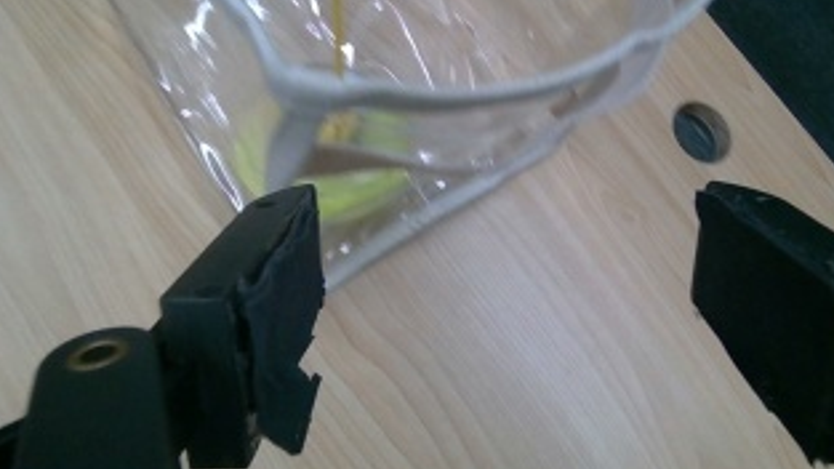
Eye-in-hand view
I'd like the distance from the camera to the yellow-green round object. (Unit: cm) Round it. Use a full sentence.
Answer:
The yellow-green round object appears at a camera distance of 33 cm.
